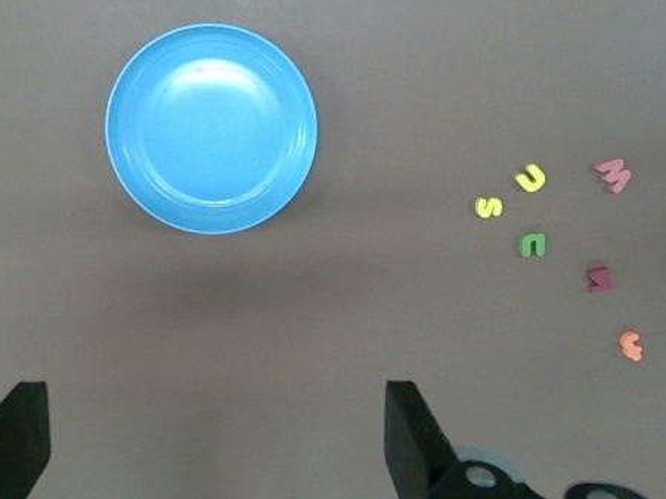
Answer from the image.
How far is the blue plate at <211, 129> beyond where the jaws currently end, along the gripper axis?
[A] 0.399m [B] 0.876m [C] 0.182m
A

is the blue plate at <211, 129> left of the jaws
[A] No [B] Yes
B

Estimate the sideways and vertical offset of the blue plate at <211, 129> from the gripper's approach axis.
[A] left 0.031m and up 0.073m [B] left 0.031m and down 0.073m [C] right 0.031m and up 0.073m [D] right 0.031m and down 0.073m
A

